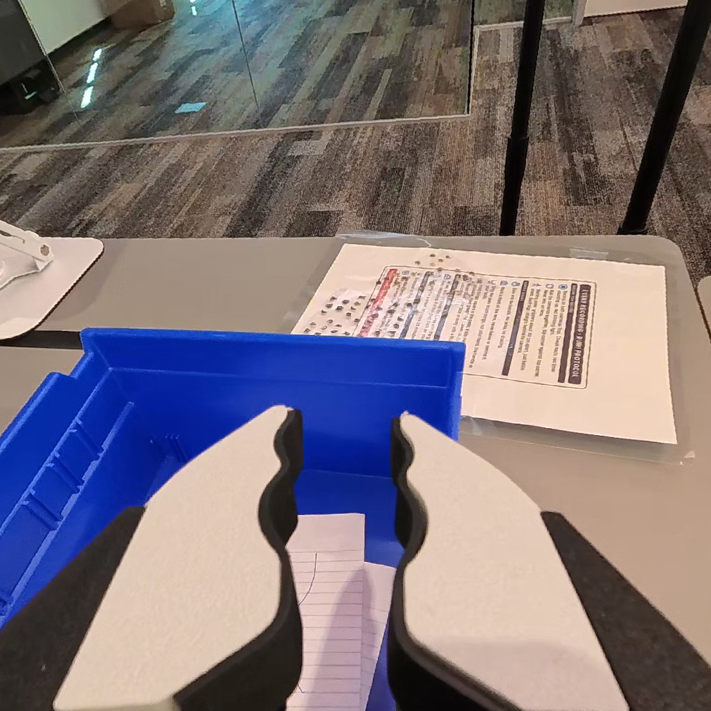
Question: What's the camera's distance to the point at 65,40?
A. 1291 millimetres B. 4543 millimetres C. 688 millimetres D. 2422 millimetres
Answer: B

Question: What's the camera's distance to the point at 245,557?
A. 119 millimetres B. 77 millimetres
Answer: B

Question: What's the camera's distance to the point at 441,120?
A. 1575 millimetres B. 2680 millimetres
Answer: B

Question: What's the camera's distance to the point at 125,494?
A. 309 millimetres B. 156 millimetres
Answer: A

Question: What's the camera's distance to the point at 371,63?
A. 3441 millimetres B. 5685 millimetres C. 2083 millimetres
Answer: A

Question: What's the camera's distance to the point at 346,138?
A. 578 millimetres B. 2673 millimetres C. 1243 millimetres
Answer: B

